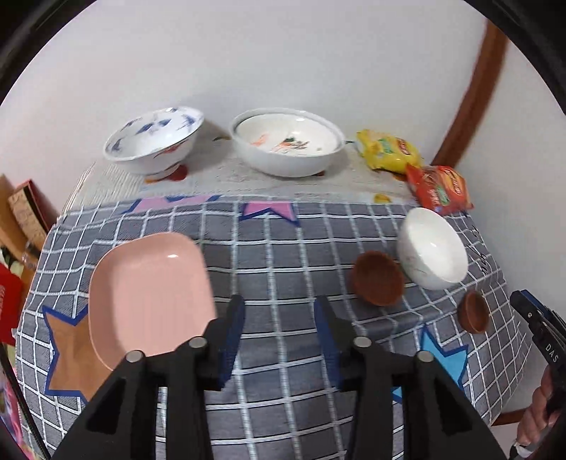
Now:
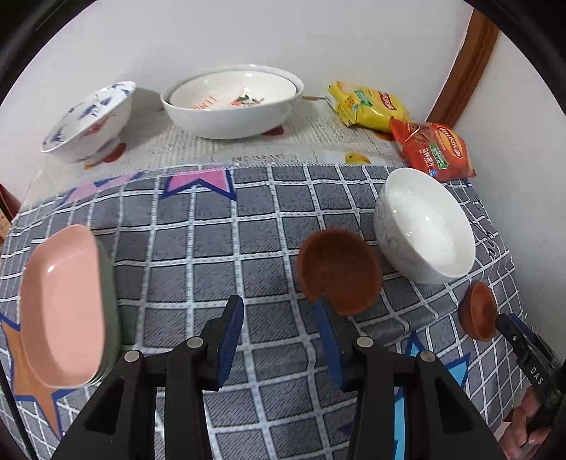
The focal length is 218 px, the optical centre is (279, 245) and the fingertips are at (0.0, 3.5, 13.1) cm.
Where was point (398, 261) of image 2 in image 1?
[414, 274]
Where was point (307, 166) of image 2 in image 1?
[349, 204]
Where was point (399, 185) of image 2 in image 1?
[414, 220]
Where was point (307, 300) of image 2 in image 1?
[357, 299]
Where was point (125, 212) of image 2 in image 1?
[207, 228]
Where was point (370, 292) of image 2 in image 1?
[396, 294]
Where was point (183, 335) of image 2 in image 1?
[271, 324]
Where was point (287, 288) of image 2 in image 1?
[341, 291]
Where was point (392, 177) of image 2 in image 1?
[410, 214]
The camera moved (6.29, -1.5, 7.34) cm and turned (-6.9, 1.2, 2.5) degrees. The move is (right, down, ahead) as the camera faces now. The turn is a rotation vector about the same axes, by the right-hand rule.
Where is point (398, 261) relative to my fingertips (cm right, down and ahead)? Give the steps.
In image 1: (414, 274)
Lens distortion: too large to triangulate
Depth ≈ 16.4 cm
Right of the camera ≈ 10.0 cm
Down from the camera ≈ 1.3 cm
From the fingertips = (right, down, depth) - fingertips = (10.0, 1.3, 16.4) - (0.0, 3.5, 13.1) = (10.0, -2.2, 3.3) cm
Between the fingers? no
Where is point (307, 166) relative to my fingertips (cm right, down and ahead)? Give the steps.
In image 1: (349, 204)
Lens distortion: small
With the camera's turn undone = (349, 204) rotated by (6.9, -1.2, -2.5) degrees = (344, 173)
Disparity in x = 344 - 307 = 37 px
Pixels from centre = 344 - 279 = 65 px
Depth = (focal length × move right - pixels from centre × move ahead) / disparity = (218 × 6.29 - 65 × 7.34) / 37 = (1371.22 - 477.1) / 37 = 894.12 / 37 = 24.2 cm
Right of the camera ≈ 3.3 cm
Down from the camera ≈ -9.2 cm
From the fingertips = (right, down, depth) - fingertips = (3.3, -9.2, 24.2) - (0.0, 3.5, 13.1) = (3.3, -12.7, 11.1) cm
Between the fingers? no
